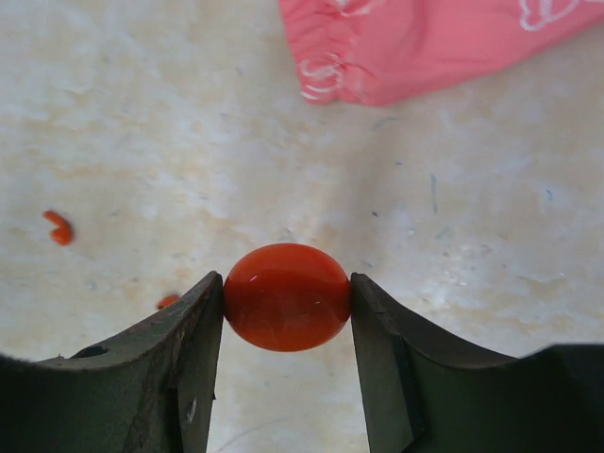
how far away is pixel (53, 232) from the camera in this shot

about 28.9 cm

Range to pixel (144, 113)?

about 26.8 cm

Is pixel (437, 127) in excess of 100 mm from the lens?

yep

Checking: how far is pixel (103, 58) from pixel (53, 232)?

about 13.9 cm

